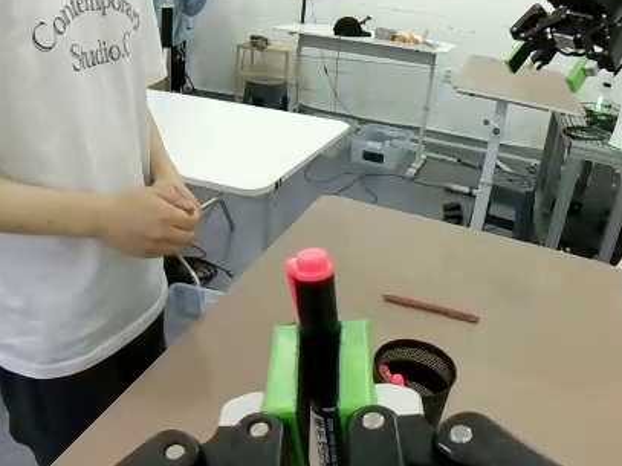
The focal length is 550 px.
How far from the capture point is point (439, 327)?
29.25 inches

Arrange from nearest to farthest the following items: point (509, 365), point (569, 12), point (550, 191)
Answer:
point (569, 12) < point (509, 365) < point (550, 191)

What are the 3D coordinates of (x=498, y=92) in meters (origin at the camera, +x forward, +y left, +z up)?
(2.306, -0.833, 0.619)

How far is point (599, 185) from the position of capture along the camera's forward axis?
273.0cm

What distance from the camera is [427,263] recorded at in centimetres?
89.3

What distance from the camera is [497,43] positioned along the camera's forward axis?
3.928 m

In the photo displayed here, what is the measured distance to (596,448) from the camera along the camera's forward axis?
0.548 metres

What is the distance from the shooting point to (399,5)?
406.1 centimetres

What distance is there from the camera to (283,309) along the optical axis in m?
0.751

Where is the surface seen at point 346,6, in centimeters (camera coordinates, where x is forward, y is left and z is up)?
(421.4, -28.1, 182.1)

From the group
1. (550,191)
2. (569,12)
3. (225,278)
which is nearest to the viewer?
(569,12)

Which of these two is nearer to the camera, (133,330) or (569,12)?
(569,12)

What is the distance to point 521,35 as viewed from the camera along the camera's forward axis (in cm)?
62.7

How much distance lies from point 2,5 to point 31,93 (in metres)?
0.099

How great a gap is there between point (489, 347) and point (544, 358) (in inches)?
3.11

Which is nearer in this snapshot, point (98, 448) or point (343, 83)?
point (98, 448)

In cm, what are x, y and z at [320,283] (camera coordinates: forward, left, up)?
(13.9, -0.2, -1.3)

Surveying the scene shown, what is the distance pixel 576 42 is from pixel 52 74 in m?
0.597

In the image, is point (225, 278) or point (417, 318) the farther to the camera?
point (225, 278)

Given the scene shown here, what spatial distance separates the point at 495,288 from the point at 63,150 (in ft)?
2.147

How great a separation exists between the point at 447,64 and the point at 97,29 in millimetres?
3956

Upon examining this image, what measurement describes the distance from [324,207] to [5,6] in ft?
2.269

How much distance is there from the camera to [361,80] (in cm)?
436.1
